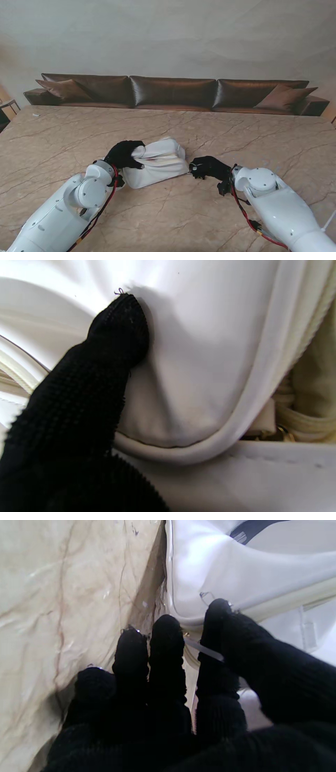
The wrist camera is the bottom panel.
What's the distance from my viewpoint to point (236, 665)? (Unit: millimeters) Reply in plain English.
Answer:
Point (236, 665) lies at roughly 79 mm from the camera.
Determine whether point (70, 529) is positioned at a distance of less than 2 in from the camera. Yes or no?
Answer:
No
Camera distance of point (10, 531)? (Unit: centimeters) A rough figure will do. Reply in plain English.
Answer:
Measured from the camera, point (10, 531) is 7 cm away.
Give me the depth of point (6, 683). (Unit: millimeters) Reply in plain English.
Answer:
From the viewpoint of this photo, point (6, 683) is 72 mm away.
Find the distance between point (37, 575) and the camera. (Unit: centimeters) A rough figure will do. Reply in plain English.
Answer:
The camera is separated from point (37, 575) by 8 cm.
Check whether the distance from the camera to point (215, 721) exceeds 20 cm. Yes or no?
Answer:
No
